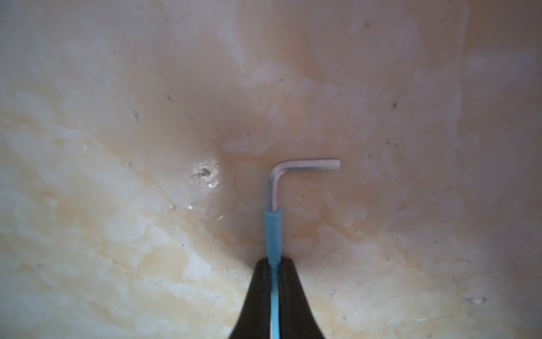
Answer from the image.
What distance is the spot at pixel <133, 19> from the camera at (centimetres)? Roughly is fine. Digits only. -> 6
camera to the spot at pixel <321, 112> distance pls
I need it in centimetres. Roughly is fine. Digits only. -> 7
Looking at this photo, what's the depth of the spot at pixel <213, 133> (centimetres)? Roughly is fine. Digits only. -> 7
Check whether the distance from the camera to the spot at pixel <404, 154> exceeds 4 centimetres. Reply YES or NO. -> YES
